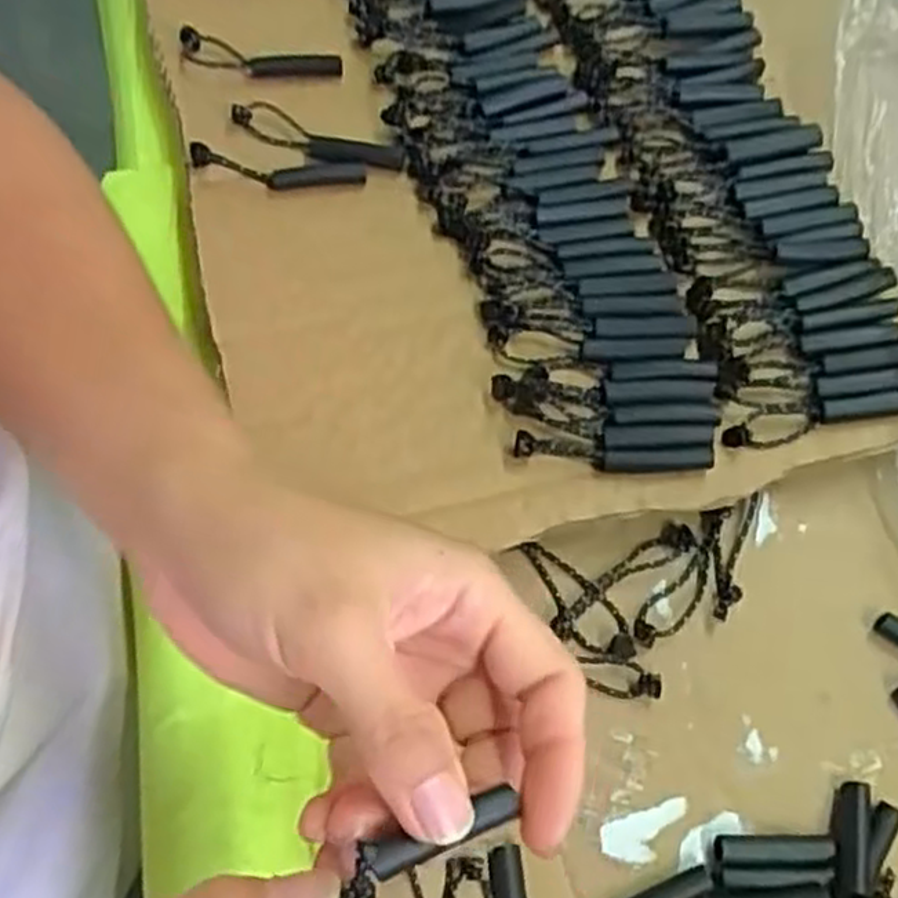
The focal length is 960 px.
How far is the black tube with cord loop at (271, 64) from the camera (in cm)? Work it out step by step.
Edge pixels: (179, 43), (342, 76)
True size ≈ 6.9 cm
Apparent size = √((342 − 179)² + (76 − 43)²) = 166 px
Depth = focal length × true size / apparent size = 960 × 6.9 / 166 = 39.9 cm
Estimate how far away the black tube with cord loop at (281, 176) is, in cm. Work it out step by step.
Edge pixels: (190, 160), (364, 184)
True size ≈ 7.0 cm
Apparent size = √((364 − 190)² + (184 − 160)²) = 176 px
Depth = focal length × true size / apparent size = 960 × 7.0 / 176 = 38.2 cm
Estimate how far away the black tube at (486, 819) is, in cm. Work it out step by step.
Edge pixels: (365, 866), (519, 795)
True size ≈ 3.8 cm
Apparent size = √((519 − 365)² + (866 − 795)²) = 170 px
Depth = focal length × true size / apparent size = 960 × 3.8 / 170 = 21.5 cm
